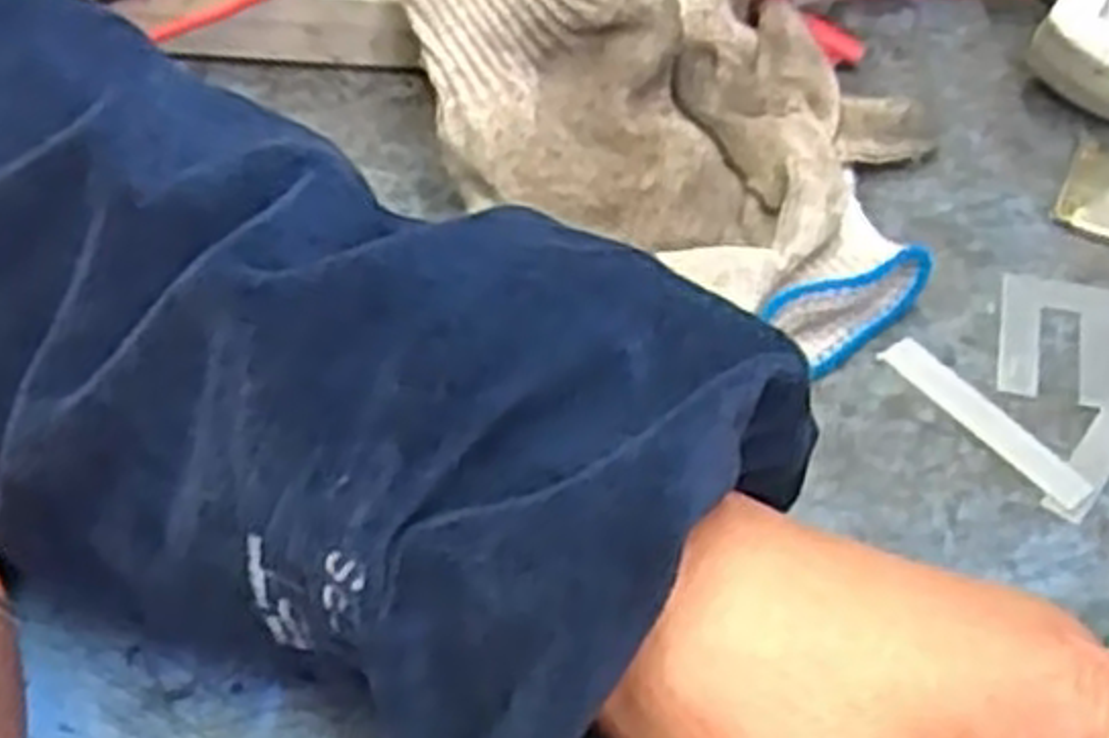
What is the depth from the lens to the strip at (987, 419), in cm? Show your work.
Edges: (895, 342), (1087, 512)
Actual size across the line of sight ≈ 6.8 cm
Apparent size = √((1087 − 895)² + (512 − 342)²) = 256 px
Focal length ≈ 1420 px
Distance from the camera = focal length × actual size / apparent size = 1420 × 6.8 / 256 = 37.7 cm
